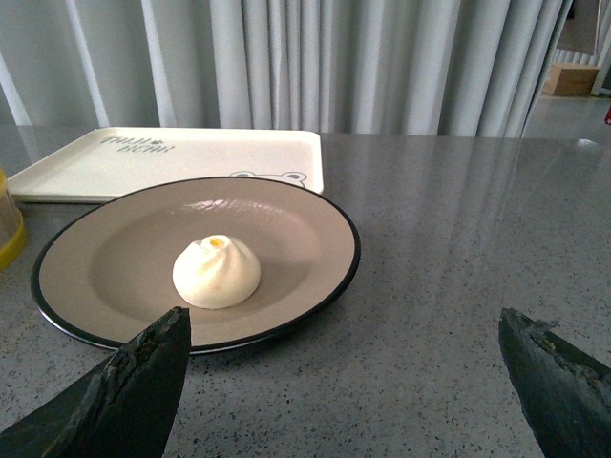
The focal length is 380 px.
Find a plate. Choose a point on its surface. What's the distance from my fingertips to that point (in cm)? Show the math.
Where the fingertips would meet: at (335, 318), depth ≈ 10.0 cm
Plate: at (102, 285), depth ≈ 25.7 cm
Forward = object depth − fingertip depth = 25.7 − 10.0 = 15.7 cm
Right of the fingertips ≈ -14.6 cm
Down from the fingertips ≈ 1.3 cm
Distance = √(forward² + right² + down²) = √(15.7² + (-14.6)² + 1.3²) = 21.5 cm
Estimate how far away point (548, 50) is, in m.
0.626
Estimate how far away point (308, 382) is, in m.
0.230
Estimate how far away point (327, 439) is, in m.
0.200
